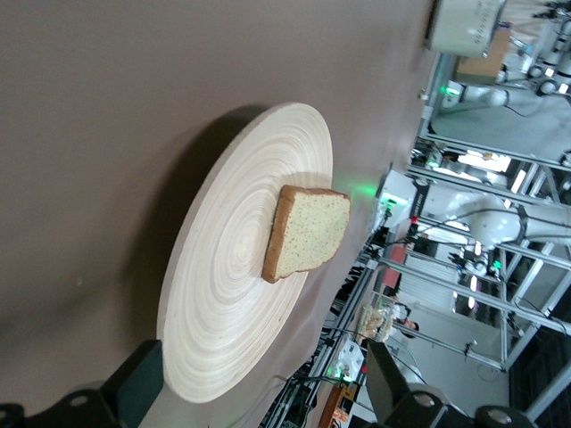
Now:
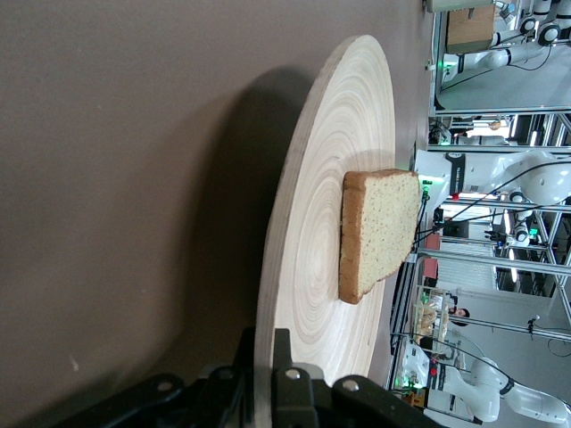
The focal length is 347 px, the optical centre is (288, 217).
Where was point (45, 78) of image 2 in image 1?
[100, 138]
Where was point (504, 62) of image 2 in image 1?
[501, 103]
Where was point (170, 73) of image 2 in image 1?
[167, 128]
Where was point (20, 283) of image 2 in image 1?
[68, 235]
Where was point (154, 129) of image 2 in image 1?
[150, 160]
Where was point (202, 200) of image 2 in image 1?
[171, 201]
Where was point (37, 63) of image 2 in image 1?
[98, 131]
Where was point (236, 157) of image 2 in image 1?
[201, 176]
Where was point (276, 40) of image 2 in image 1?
[249, 97]
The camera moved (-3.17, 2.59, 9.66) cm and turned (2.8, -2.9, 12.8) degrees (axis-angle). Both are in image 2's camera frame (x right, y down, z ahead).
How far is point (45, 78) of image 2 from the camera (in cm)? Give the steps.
Match in image 1: (100, 138)
Lens distortion: small
Without the rotation = (100, 138) rotated by (-2.8, 2.9, -12.8) degrees = (113, 197)
Shift in y = 197 − 78 = 119 px
Pixels from centre = 197 − 217 = -20 px
Depth = (focal length × move down − pixels from centre × move ahead) ÷ shift = (347 × 2.59 − (-20) × 9.66) ÷ 119 = (898.73 − (-193.2)) ÷ 119 = 1091.93 ÷ 119 = 9.2 cm
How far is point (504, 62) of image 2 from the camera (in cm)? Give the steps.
Match in image 1: (501, 103)
Lens distortion: small
Without the rotation = (501, 103) rotated by (-2.8, 2.9, -12.8) degrees = (492, 72)
Shift in x = 492 − 504 = -12 px
Pixels from centre = 492 − 288 = 204 px
Depth = (focal length × move right − pixels from centre × move ahead) ÷ shift = (347 × (-3.17) − 204 × 9.66) ÷ (-12) = (-1099.99 − 1970.64) ÷ (-12) = -3070.63 ÷ (-12) = 255.9 cm
